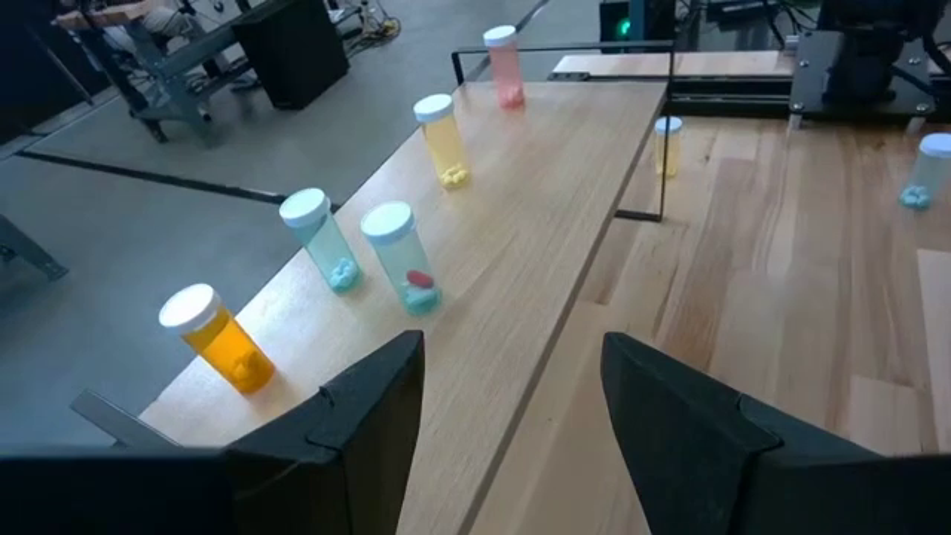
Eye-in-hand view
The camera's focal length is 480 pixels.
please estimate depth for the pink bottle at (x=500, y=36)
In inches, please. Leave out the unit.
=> 15.1
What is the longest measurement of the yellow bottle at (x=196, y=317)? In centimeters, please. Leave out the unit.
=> 6.4
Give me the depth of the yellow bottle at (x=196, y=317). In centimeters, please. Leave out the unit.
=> 21.8
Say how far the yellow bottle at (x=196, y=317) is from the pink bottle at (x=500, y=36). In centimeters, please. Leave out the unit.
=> 30.5
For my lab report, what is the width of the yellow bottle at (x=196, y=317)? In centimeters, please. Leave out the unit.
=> 2.4
